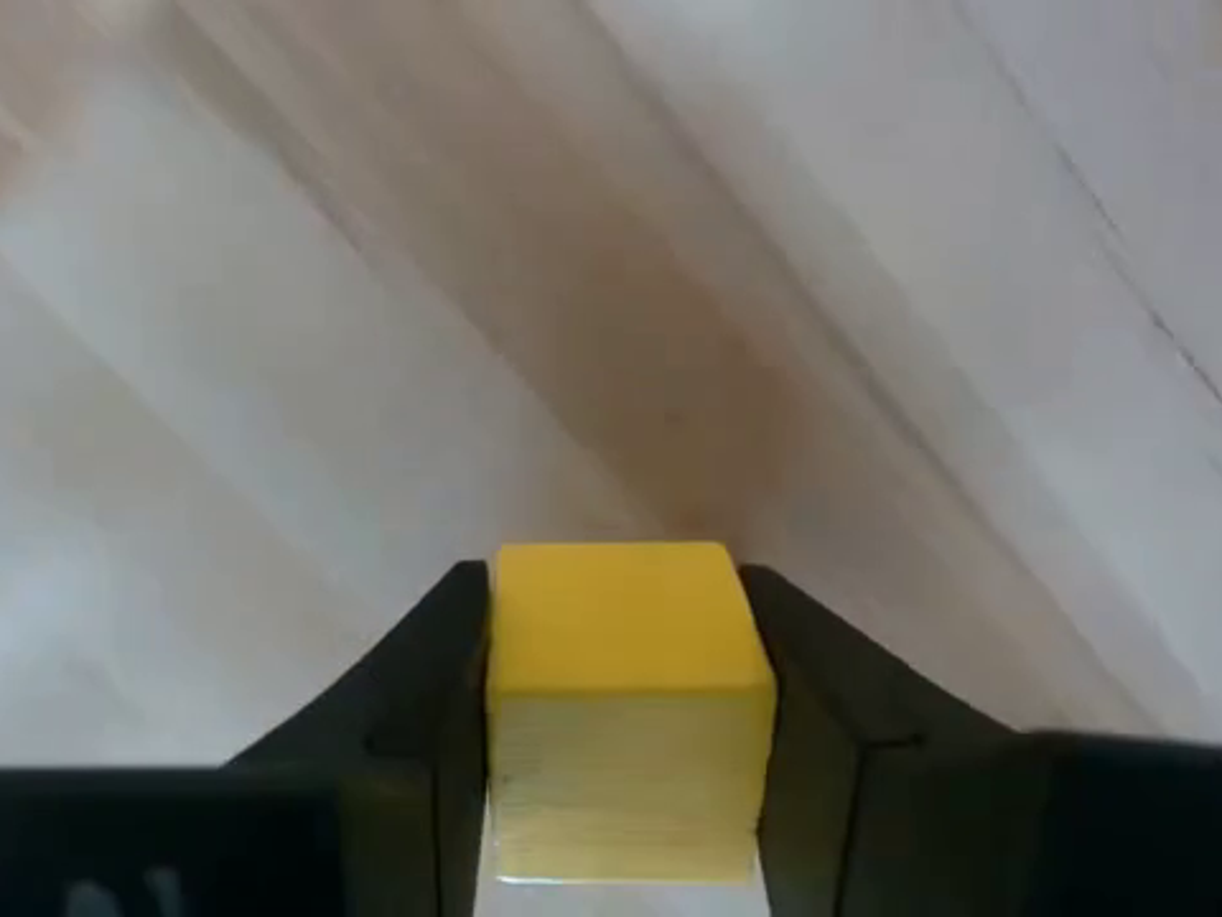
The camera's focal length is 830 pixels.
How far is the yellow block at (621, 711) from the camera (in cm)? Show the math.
Actual span ~ 2.8 cm
Edge pixels: (490, 711), (772, 711)
Apparent span = 772 - 490 = 282 px
Distance from the camera = focal length * actual span / apparent span = 830 * 2.8 / 282 = 8.2 cm
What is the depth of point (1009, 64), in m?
0.095
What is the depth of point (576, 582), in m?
0.097
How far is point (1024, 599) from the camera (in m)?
0.117
